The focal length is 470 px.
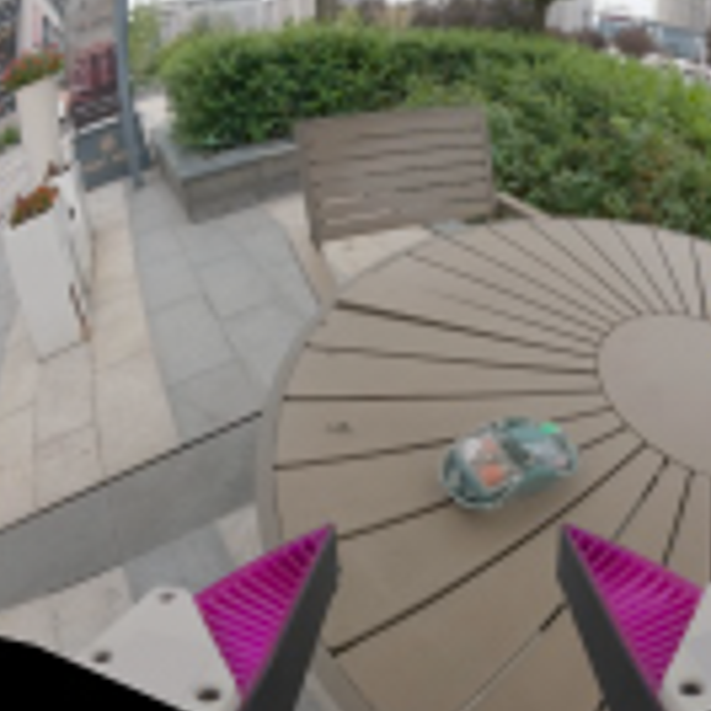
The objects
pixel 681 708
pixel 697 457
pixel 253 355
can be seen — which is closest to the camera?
pixel 681 708

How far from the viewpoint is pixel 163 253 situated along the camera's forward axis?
8.534 ft

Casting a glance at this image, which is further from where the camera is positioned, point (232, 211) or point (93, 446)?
point (232, 211)

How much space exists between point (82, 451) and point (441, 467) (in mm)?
1542

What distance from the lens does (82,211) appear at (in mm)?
2682

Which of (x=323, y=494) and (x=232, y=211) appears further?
(x=232, y=211)

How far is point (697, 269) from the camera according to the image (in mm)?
522

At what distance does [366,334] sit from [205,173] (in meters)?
2.788

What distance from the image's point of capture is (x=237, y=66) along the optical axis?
8.635ft

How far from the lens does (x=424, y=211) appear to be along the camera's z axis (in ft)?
3.552

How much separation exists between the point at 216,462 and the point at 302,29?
9.700ft

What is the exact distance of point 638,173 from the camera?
1.717 metres

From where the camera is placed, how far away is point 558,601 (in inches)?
8.91

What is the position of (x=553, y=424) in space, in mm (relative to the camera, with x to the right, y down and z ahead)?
(148, 53, 328)

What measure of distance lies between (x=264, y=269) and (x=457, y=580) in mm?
2178

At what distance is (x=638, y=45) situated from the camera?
4.469m

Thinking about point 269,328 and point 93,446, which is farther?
point 269,328

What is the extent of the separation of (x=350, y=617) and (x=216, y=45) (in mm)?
3341

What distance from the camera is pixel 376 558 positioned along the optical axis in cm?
27.0

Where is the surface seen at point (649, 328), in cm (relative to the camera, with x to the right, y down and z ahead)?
(30.7, -2.9, 42.3)

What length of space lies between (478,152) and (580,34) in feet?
19.275

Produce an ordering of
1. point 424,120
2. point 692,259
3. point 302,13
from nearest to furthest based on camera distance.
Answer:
point 692,259, point 424,120, point 302,13

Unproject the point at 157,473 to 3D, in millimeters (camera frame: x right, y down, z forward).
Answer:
(-636, 358, 1344)
